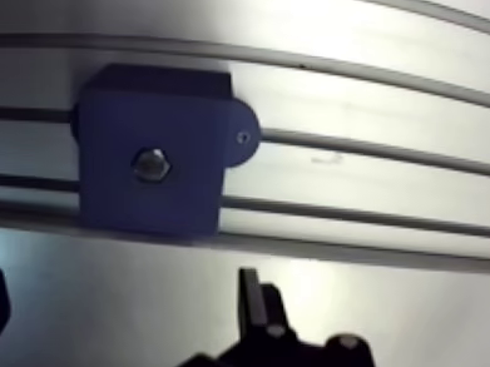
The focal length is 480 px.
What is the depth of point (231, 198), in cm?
32.5
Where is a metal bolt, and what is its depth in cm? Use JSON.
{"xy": [151, 164], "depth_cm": 23.1}
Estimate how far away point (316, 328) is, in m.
0.360
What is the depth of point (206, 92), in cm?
22.9
